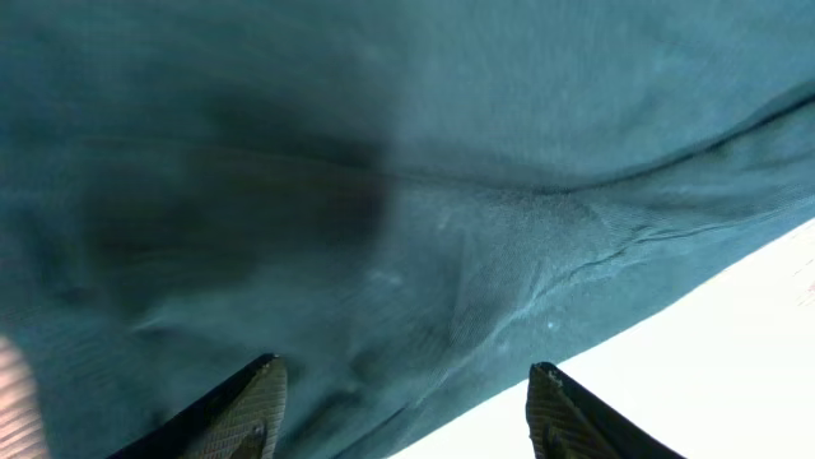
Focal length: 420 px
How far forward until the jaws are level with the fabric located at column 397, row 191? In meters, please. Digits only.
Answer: 0.053
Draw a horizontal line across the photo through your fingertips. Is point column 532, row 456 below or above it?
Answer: Below
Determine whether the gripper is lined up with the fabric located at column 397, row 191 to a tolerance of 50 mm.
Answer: Yes
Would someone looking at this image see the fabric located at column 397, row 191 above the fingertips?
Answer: Yes
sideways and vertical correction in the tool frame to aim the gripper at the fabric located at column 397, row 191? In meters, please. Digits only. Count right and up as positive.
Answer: [-0.003, 0.025]
